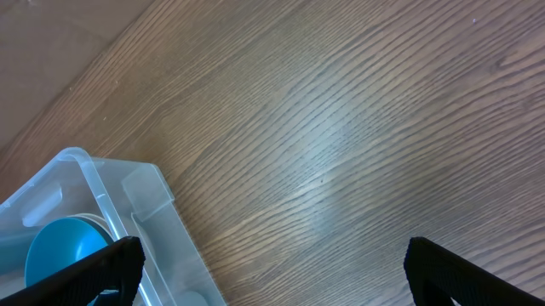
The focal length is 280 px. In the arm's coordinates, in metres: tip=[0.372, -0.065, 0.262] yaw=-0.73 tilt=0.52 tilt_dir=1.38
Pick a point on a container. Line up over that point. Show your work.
Container: at (116, 178)
Spot straight below the gripper: (330, 181)
Error right in the picture ≈ -0.268 m
Error up in the picture ≈ 0.001 m
Picture right, in the arm's axes = (cos(yaw), sin(yaw)) = (cos(-0.73), sin(-0.73)) = (0.745, -0.667)
Picture up, in the arm's axes = (-sin(yaw), cos(yaw)) = (0.667, 0.745)
Move = error right * picture right + error up * picture up = -0.268 * (0.745, -0.667) + 0.001 * (0.667, 0.745) = (-0.199, 0.180) m
New position = tip + move = (0.372, -0.065) + (-0.199, 0.180) = (0.173, 0.115) m
Length of the move = sqrt((-0.199)^2 + 0.180^2) = 0.268 m
Lined up to begin with (within 0.02 m)? 0.268 >= 0.02, so no
